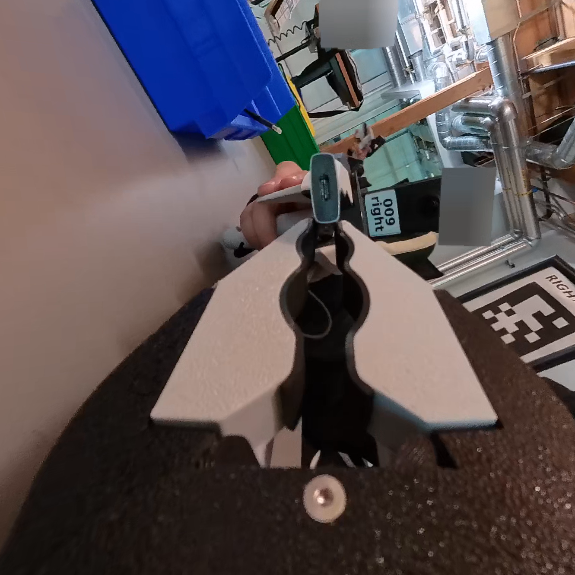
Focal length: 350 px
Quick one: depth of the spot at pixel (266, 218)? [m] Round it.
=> The depth is 0.26 m.
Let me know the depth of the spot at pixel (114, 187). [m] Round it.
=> That's 0.21 m.
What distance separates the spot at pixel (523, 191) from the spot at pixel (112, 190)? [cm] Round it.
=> Estimated: 425 cm.
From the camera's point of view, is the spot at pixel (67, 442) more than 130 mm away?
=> No.
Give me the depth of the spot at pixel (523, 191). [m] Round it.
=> About 3.39 m from the camera.
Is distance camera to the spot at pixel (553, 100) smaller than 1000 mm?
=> No.
